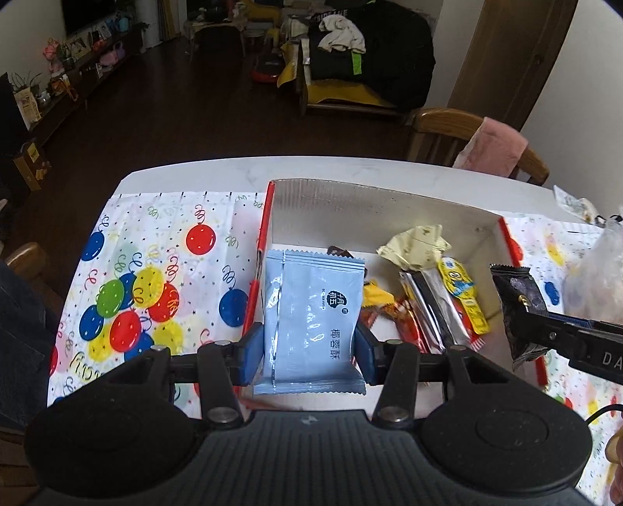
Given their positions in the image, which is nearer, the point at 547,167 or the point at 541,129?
the point at 547,167

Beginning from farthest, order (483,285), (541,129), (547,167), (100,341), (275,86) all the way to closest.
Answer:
1. (275,86)
2. (541,129)
3. (547,167)
4. (483,285)
5. (100,341)

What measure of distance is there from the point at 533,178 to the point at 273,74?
6.904ft

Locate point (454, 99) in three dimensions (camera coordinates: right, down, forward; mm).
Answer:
(1127, -1229, 1779)

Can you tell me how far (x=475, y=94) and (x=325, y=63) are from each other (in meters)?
1.261

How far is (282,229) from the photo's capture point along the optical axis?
1.140 feet

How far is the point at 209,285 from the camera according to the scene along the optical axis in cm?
33.0

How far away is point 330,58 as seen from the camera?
4.526 ft

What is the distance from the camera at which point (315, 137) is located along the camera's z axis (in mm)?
1689

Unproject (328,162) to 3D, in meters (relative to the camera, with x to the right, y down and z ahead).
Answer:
(0.034, -0.164, 0.471)

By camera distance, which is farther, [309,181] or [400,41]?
[400,41]

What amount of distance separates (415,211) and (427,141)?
50.8cm

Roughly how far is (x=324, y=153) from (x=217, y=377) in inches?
65.47

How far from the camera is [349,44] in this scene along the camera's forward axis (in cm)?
130.8

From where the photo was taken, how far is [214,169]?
441 mm

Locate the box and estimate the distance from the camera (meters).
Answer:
(389, 202), 0.303 meters

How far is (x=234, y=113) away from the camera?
1.806 metres

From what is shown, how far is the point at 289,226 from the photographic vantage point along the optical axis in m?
0.342
